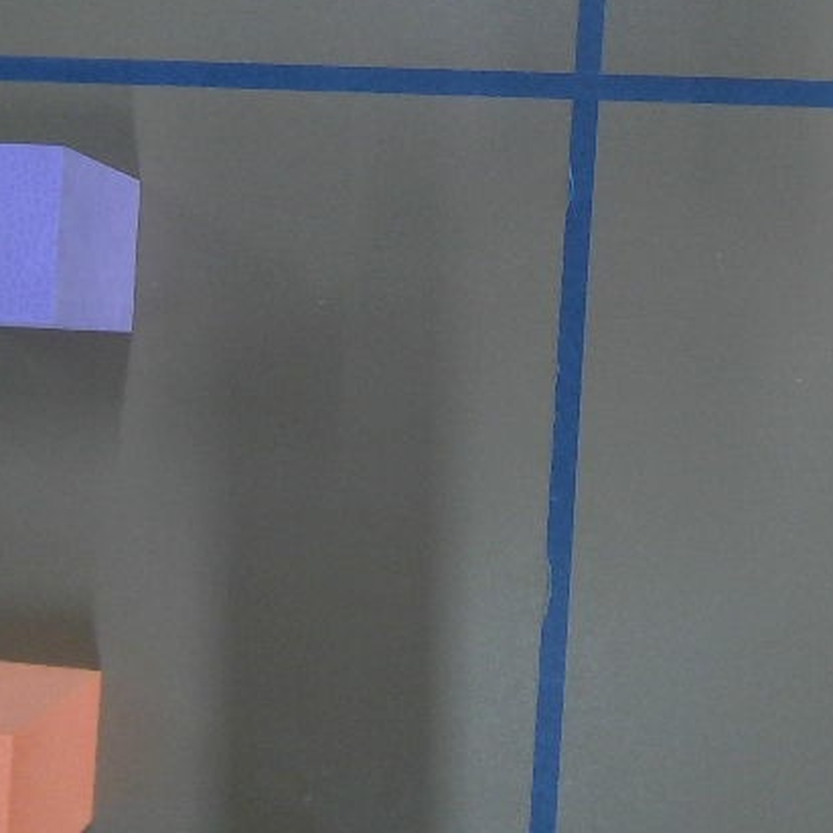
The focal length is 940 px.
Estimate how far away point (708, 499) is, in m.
0.356
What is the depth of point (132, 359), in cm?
37.2
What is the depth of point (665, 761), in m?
0.356
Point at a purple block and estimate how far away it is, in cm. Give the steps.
Location: (11, 234)
Endpoints: (8, 324), (17, 144)
Span in pixels = √((17 − 8)² + (324 − 144)²) = 180 px
Physical span ≈ 6.1 cm
Distance from the camera = focal length × physical span ÷ span in pixels = 940 × 6.1 ÷ 180 = 31.9 cm
